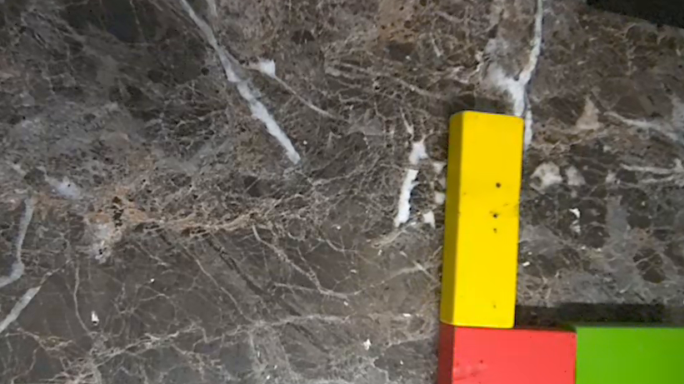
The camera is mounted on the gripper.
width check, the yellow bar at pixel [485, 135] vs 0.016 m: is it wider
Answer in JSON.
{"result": true}
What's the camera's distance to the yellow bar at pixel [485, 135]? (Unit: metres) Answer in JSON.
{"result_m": 0.251}
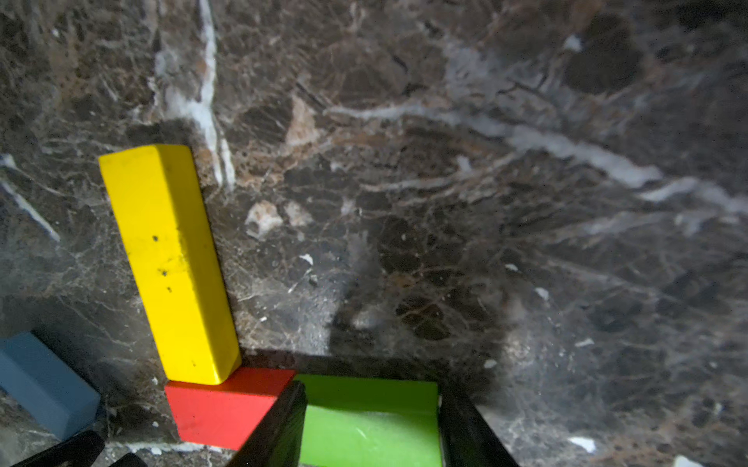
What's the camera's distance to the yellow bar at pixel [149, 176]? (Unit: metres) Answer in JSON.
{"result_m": 0.092}
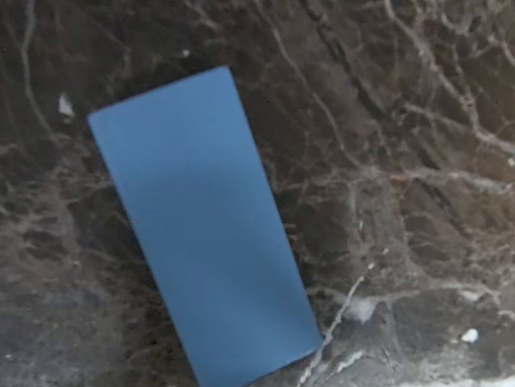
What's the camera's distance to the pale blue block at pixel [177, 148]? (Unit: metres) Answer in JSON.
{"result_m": 0.095}
